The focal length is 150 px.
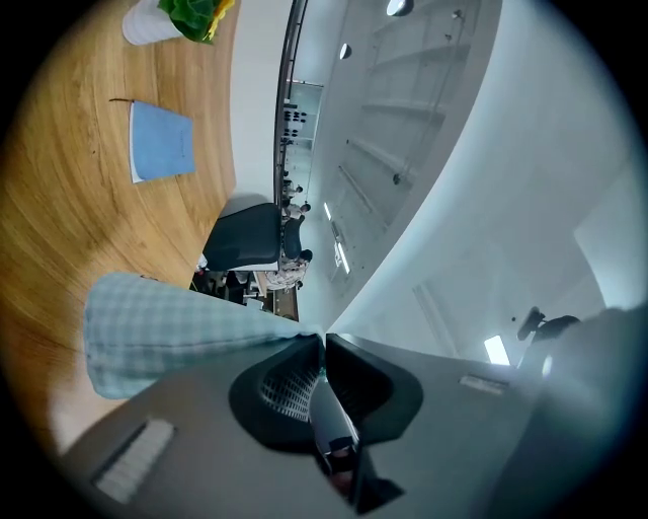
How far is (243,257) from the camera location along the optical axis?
101.6cm

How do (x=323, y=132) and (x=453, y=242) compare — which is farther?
(x=323, y=132)

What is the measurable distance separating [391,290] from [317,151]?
5.322m

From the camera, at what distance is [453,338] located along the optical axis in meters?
1.886

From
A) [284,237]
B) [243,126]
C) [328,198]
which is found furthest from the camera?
[328,198]

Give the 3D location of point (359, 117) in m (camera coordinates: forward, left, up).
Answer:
(3.846, -1.194, 4.475)

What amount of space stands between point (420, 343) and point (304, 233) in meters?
5.036

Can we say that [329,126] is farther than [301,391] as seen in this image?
Yes

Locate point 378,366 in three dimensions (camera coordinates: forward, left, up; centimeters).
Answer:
(6.0, -2.6, -5.2)

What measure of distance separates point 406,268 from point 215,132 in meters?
2.436

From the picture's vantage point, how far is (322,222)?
20.618ft

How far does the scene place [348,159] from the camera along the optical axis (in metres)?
4.911

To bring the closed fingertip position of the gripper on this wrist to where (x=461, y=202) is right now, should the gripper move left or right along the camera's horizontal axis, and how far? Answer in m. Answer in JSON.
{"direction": "right", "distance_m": 1.524}

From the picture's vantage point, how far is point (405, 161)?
2666mm

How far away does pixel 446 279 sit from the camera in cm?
218.6

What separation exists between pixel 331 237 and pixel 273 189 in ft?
17.063

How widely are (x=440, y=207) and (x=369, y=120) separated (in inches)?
170.21

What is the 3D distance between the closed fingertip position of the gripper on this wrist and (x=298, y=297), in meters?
4.570

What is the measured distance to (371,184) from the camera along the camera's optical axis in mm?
3900

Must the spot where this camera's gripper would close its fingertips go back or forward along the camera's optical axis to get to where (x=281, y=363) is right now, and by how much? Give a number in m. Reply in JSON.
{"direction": "back", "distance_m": 0.042}

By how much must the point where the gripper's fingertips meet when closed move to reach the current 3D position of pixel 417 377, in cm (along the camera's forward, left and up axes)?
(-6.3, -3.1, 0.3)

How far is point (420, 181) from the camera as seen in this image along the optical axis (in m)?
1.154

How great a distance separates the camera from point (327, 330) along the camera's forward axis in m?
3.842

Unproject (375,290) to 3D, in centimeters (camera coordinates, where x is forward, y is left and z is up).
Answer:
(240.2, -85.8, -56.8)

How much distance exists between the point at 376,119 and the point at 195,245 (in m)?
5.185

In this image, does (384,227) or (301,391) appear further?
(384,227)

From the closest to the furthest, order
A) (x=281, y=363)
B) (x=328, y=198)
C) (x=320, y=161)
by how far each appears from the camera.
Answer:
(x=281, y=363), (x=320, y=161), (x=328, y=198)
